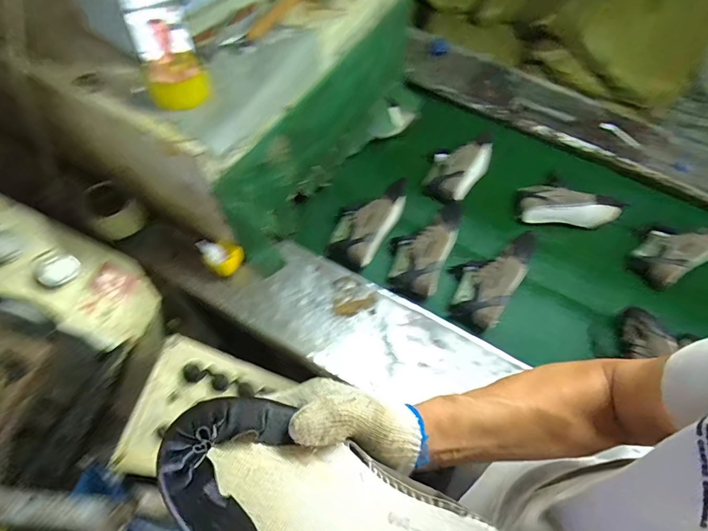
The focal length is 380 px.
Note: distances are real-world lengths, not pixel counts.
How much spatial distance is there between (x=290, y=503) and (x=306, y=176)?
851mm

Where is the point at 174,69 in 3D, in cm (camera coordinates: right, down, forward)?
(-30.8, -33.5, 64.3)

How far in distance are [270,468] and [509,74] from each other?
1388mm

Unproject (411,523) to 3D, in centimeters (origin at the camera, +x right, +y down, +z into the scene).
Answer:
(3.9, 17.5, 25.5)

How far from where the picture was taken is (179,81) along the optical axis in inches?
25.81

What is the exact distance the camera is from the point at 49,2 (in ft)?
2.288

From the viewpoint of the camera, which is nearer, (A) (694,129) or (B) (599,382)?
(B) (599,382)

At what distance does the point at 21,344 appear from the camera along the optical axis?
15.51 inches

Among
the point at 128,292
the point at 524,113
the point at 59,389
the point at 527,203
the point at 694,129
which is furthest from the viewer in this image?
the point at 694,129

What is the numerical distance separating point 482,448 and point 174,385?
569 mm

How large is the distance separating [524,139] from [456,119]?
0.752 ft

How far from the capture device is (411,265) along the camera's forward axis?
91.1cm

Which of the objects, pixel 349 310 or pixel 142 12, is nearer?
pixel 142 12

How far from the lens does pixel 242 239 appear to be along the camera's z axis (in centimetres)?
84.8

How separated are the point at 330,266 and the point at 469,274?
0.342 m

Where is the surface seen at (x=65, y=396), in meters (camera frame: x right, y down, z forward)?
(-0.539, 0.244, 0.702)

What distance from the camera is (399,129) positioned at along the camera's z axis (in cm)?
118.4

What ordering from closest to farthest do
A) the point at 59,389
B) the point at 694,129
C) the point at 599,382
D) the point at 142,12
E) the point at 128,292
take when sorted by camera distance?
the point at 599,382 → the point at 142,12 → the point at 59,389 → the point at 128,292 → the point at 694,129

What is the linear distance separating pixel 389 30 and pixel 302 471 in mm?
1171

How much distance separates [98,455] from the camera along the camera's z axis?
0.744 metres

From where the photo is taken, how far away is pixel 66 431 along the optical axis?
0.714 metres

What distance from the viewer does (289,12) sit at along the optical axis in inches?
32.43

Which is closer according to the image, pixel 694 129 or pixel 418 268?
pixel 418 268
